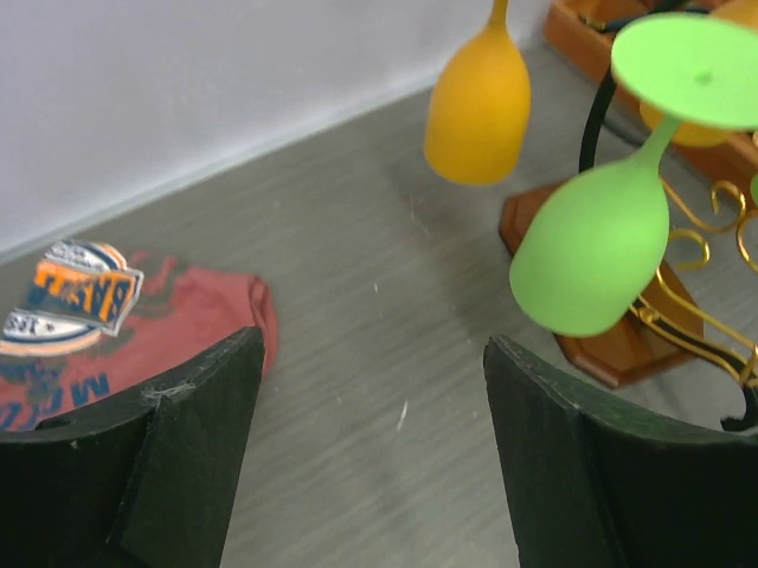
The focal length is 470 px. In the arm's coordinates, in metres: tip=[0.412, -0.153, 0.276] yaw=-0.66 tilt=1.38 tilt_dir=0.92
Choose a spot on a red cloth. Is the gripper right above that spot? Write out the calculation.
Red cloth: at (213, 310)
Where the gripper would land: (379, 459)
Gap right in the image: about -0.146 m
Gap up in the image: about 0.118 m
Image right, in the arm's axes = (cos(yaw), sin(yaw)) = (cos(-0.66), sin(-0.66)) = (0.790, -0.613)
Image up, in the arm's axes = (-sin(yaw), cos(yaw)) = (0.613, 0.790)
Move = gap right * image right + gap up * image up = -0.146 * (0.790, -0.613) + 0.118 * (0.613, 0.790) = (-0.043, 0.183) m
Goal = tip + move = (0.412, -0.153) + (-0.043, 0.183) = (0.369, 0.030) m
Length of the move = sqrt((-0.043)^2 + 0.183^2) = 0.188 m
Lined up (within 0.02 m)? 0.188 >= 0.02, so no
